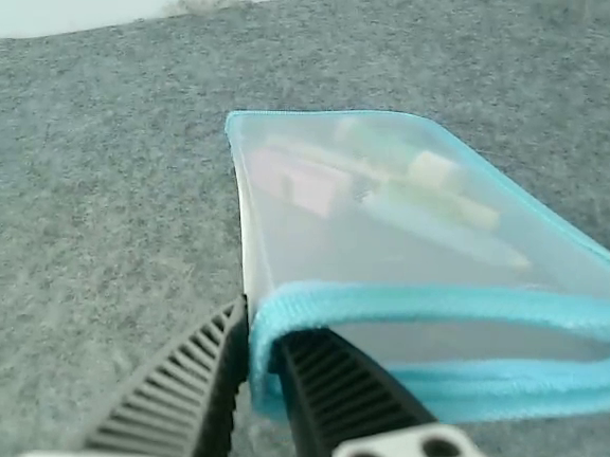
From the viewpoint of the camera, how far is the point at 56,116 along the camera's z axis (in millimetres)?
305

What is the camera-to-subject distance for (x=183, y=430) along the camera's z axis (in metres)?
0.083

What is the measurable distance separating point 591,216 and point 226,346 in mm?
222

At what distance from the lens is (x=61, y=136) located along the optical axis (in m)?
0.294

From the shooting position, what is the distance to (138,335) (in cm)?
21.6

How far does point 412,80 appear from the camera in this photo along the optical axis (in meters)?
0.320

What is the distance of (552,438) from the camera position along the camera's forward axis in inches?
7.37

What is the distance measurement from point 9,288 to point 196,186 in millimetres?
104

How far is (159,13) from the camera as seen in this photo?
36.9 cm

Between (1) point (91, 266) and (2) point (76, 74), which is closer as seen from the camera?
(1) point (91, 266)

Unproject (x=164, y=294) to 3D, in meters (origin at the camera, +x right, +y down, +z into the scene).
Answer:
(-0.067, 0.032, 0.229)

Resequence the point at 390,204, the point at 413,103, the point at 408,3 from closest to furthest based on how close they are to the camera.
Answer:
the point at 390,204 < the point at 413,103 < the point at 408,3

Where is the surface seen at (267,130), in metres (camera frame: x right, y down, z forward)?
(-0.021, -0.055, 0.269)

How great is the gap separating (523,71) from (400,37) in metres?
0.088

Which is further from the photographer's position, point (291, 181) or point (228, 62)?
point (228, 62)

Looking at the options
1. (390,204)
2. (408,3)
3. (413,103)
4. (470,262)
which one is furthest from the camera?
(408,3)

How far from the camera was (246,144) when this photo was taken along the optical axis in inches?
10.39

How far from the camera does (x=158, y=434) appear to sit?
8.2 centimetres

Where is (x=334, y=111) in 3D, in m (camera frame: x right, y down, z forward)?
(0.018, -0.074, 0.302)

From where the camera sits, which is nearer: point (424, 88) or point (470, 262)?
point (470, 262)

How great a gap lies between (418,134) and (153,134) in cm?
15.9

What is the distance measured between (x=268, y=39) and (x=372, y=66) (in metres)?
0.080
